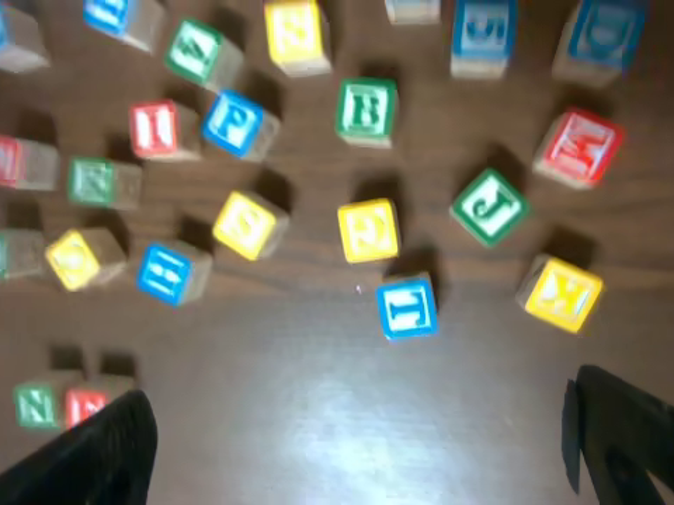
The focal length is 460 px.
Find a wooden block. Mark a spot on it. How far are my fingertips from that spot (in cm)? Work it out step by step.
Where the fingertips would meet: at (346, 417), depth ~ 9.5 cm
Wooden block: at (559, 292), depth ~ 23.8 cm
Forward = object depth - fingertip depth = 23.8 - 9.5 = 14.3 cm
Right of the fingertips ~ 11.1 cm
Down from the fingertips ~ -1.3 cm
Distance = sqrt(forward**2 + right**2 + down**2) = sqrt(14.3**2 + 11.1**2 + (-1.3)**2) = 18.1 cm
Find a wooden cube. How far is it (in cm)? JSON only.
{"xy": [86, 257], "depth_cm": 29.1}
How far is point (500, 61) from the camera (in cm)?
23.6
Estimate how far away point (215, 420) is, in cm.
31.7
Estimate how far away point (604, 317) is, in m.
0.263
